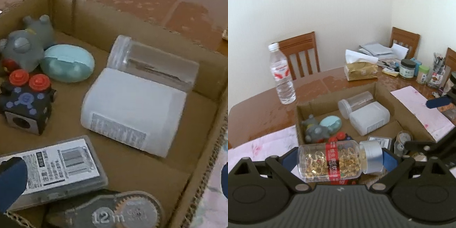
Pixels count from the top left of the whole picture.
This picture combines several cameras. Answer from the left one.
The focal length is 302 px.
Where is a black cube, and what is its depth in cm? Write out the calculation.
Pixel: (24, 102)
Edge pixels: (16, 128), (33, 74)
Span in pixels = √((33 − 16)² + (128 − 74)²) = 57 px
Physical span ≈ 5.2 cm
Depth = focal length × physical span / span in pixels = 302 × 5.2 / 57 = 27.6 cm
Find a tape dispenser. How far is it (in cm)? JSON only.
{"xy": [119, 215], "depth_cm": 20.7}
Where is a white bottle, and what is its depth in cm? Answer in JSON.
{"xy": [131, 110], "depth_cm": 25.2}
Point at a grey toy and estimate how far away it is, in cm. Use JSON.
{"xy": [24, 46], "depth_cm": 28.6}
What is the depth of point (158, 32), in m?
0.322
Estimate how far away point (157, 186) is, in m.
0.245
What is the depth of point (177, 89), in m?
0.288
